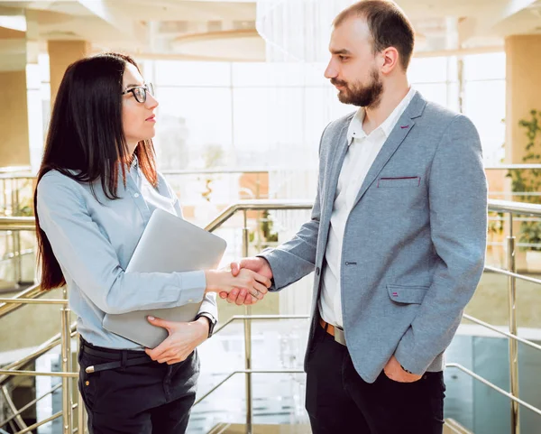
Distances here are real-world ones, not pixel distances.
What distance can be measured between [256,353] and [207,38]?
5.37 m

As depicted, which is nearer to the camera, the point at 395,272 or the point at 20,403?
the point at 395,272

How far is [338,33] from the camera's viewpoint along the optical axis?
158cm

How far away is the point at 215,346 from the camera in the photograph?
22.0 feet

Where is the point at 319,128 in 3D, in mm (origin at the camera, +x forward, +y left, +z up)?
(3811, -285, 513)

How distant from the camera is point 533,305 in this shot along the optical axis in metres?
6.01

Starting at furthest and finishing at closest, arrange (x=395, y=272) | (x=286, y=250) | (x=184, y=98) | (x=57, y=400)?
(x=184, y=98) → (x=57, y=400) → (x=286, y=250) → (x=395, y=272)

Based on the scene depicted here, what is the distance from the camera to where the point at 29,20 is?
7688 mm

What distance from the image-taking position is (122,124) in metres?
1.54

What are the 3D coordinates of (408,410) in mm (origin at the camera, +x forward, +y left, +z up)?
(1525, -320, -451)

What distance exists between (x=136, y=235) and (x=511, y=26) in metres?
8.52

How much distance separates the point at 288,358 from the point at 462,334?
3.84m

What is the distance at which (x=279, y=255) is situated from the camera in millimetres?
1845

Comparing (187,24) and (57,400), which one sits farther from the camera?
(187,24)

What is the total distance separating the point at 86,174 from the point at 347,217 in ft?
2.00

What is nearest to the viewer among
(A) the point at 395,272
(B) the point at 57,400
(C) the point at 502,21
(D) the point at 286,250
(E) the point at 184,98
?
(A) the point at 395,272

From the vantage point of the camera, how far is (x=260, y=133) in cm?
1405

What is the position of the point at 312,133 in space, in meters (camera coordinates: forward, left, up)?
(3.82, -0.24, 0.49)

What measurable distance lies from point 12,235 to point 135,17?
3141mm

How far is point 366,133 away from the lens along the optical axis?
5.36ft

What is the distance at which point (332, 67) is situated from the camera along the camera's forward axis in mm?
1586

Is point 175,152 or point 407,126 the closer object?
point 407,126

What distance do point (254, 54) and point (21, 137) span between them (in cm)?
474
